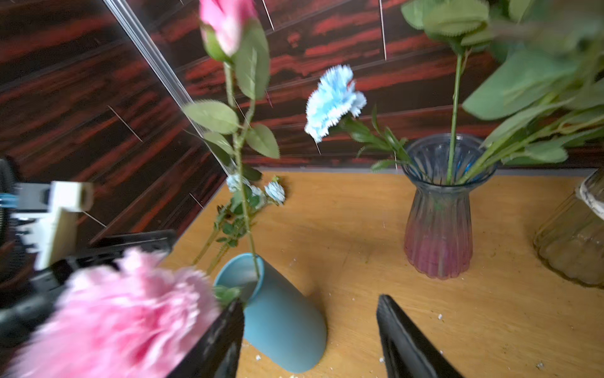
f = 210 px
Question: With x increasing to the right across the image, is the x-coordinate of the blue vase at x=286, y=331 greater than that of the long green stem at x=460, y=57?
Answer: No

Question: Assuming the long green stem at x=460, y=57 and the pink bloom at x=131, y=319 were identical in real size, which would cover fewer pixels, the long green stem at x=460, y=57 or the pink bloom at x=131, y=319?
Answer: The long green stem

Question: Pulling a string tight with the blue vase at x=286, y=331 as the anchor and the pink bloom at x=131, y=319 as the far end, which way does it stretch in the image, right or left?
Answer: Left

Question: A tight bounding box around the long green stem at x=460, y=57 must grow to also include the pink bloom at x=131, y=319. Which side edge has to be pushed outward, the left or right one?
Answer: Left

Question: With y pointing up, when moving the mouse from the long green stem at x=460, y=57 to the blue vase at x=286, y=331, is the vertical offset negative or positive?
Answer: Negative

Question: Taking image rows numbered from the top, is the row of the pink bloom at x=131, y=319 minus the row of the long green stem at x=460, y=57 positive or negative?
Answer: Positive

